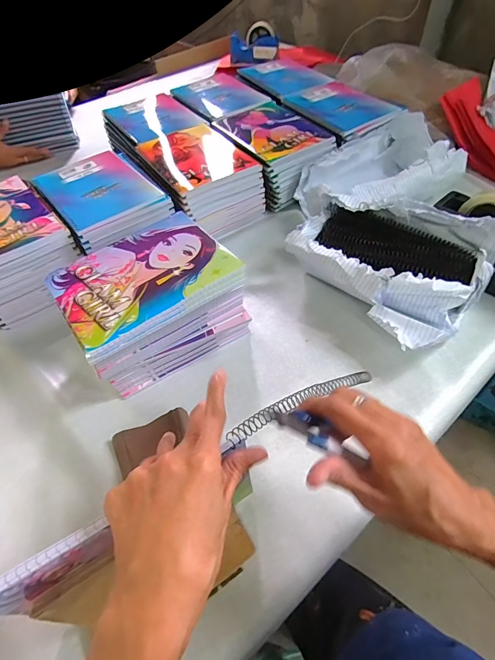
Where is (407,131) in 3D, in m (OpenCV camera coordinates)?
(0.326, -0.405, 0.749)

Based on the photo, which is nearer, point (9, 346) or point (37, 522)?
point (37, 522)

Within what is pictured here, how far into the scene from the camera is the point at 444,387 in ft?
1.531

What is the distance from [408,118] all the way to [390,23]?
0.759 meters

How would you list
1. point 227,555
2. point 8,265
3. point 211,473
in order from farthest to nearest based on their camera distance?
point 8,265 > point 227,555 > point 211,473

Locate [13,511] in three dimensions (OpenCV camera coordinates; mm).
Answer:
(-252, 196, 396)

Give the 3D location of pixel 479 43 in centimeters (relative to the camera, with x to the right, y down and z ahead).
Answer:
(68.5, -84.5, 108.5)

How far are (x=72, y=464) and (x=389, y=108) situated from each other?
0.844m

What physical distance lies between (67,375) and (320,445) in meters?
0.392

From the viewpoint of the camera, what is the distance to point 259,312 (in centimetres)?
56.7

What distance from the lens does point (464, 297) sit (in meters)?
0.478

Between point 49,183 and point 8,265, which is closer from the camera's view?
point 8,265

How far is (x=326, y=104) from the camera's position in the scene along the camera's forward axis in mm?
761

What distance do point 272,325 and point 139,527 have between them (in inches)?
14.65

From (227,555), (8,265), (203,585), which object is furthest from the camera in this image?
(8,265)

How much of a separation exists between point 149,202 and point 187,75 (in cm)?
105.0

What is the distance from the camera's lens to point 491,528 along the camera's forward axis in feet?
0.798

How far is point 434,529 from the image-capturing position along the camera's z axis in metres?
0.237

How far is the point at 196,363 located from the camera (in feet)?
1.698

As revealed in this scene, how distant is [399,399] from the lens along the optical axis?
0.466 metres

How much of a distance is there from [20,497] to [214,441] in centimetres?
29.6

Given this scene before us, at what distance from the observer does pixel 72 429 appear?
1.506ft

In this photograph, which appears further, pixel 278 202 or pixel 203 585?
pixel 278 202
